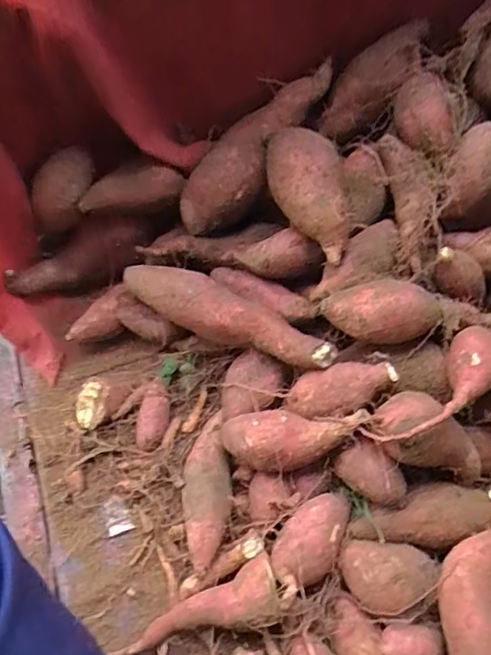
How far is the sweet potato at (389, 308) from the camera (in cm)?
48.5
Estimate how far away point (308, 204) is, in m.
0.491
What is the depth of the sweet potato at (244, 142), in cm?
58.7
